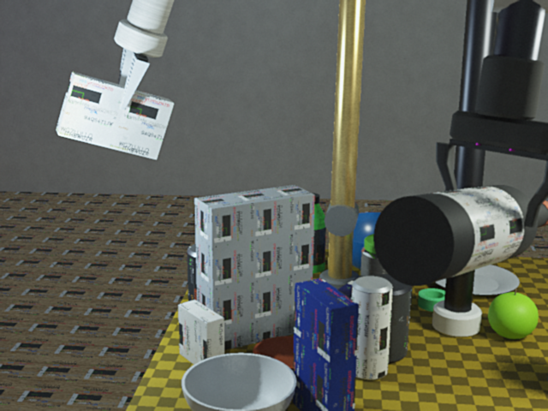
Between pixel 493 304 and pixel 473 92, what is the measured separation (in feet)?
1.052

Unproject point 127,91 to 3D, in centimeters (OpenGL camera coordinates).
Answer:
(-23.8, 18.5, -126.3)

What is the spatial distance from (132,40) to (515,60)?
699 millimetres

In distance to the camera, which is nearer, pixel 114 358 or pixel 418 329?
pixel 418 329

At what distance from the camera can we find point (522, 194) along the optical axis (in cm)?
77.6

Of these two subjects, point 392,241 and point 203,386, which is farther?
point 203,386

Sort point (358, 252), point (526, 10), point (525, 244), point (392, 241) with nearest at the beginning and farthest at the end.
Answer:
point (392, 241), point (526, 10), point (525, 244), point (358, 252)

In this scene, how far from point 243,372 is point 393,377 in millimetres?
210

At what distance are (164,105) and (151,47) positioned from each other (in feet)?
0.373

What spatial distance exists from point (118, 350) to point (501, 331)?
1.832 m

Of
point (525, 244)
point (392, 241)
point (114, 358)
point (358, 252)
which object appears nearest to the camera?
point (392, 241)

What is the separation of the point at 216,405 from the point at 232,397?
0.026m

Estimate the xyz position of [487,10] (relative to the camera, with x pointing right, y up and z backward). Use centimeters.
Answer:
(29.4, 26.8, -107.2)

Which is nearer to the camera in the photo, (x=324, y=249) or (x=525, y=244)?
(x=525, y=244)

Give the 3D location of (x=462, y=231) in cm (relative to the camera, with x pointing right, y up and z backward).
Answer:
(15.6, -2.2, -64.3)

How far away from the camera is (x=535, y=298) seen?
1.327 meters

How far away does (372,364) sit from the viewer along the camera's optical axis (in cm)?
104.4

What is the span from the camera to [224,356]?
101.2 centimetres

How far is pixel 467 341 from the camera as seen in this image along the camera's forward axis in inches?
46.10

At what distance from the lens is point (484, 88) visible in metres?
0.736

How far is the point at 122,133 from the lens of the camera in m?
1.314

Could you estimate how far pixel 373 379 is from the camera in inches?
41.40

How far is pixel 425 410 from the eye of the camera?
0.985 metres
